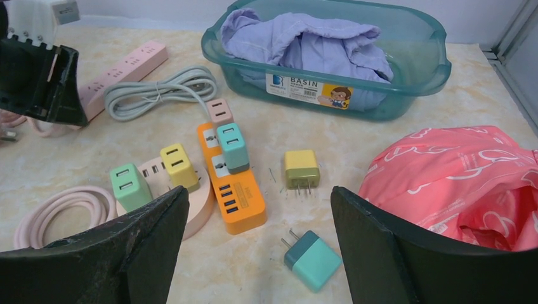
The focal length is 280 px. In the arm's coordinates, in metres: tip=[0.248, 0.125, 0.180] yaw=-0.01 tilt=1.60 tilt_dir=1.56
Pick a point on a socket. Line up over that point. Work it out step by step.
Socket: pixel (151, 170)
Where the gripper would land: (270, 286)
Offset right in the picture ≈ -0.144 m
Offset up in the picture ≈ 0.124 m
Picture right, in the arm's axes = (cos(yaw), sin(yaw)) = (cos(-0.01), sin(-0.01)) = (1.000, -0.010)
Picture up, in the arm's axes = (-sin(yaw), cos(yaw)) = (0.010, 1.000)
Move = offset right * picture right + offset up * picture up = -0.144 * (1.000, -0.010) + 0.124 * (0.010, 1.000) = (-0.143, 0.125) m
New position = tip + move = (0.248, 0.125) + (-0.143, 0.125) = (0.105, 0.250) m
Length of the move = sqrt((-0.143)^2 + 0.125^2) = 0.190 m
Already lined up (within 0.02 m)? 0.190 >= 0.02, so no
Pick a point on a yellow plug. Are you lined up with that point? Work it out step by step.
Yellow plug: pixel (178, 164)
Where the gripper would land: (270, 286)
Offset right in the picture ≈ -0.094 m
Offset up in the picture ≈ 0.097 m
Picture right, in the arm's axes = (cos(yaw), sin(yaw)) = (cos(-0.01), sin(-0.01)) = (1.000, -0.010)
Picture up, in the arm's axes = (-sin(yaw), cos(yaw)) = (0.010, 1.000)
Move = offset right * picture right + offset up * picture up = -0.094 * (1.000, -0.010) + 0.097 * (0.010, 1.000) = (-0.093, 0.098) m
New position = tip + move = (0.248, 0.125) + (-0.093, 0.098) = (0.155, 0.223) m
Length of the move = sqrt((-0.093)^2 + 0.098^2) = 0.135 m
Lined up (within 0.02 m)? 0.135 >= 0.02, so no
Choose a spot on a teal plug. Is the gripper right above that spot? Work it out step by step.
Teal plug: pixel (313, 261)
Where the gripper would land: (270, 286)
Offset right in the picture ≈ 0.042 m
Offset up in the picture ≈ 0.014 m
Picture right, in the arm's axes = (cos(yaw), sin(yaw)) = (cos(-0.01), sin(-0.01)) = (1.000, -0.010)
Picture up, in the arm's axes = (-sin(yaw), cos(yaw)) = (0.010, 1.000)
Move = offset right * picture right + offset up * picture up = 0.042 * (1.000, -0.010) + 0.014 * (0.010, 1.000) = (0.042, 0.014) m
New position = tip + move = (0.248, 0.125) + (0.042, 0.014) = (0.290, 0.139) m
Length of the move = sqrt(0.042^2 + 0.014^2) = 0.044 m
Lined up (within 0.02 m)? 0.044 >= 0.02, so no
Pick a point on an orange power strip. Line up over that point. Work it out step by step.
Orange power strip: pixel (240, 199)
Where the gripper would land: (270, 286)
Offset right in the picture ≈ -0.033 m
Offset up in the picture ≈ 0.082 m
Picture right, in the arm's axes = (cos(yaw), sin(yaw)) = (cos(-0.01), sin(-0.01)) = (1.000, -0.010)
Picture up, in the arm's axes = (-sin(yaw), cos(yaw)) = (0.010, 1.000)
Move = offset right * picture right + offset up * picture up = -0.033 * (1.000, -0.010) + 0.082 * (0.010, 1.000) = (-0.032, 0.082) m
New position = tip + move = (0.248, 0.125) + (-0.032, 0.082) = (0.216, 0.207) m
Length of the move = sqrt((-0.032)^2 + 0.082^2) = 0.088 m
Already lined up (within 0.02 m)? 0.088 >= 0.02, so no
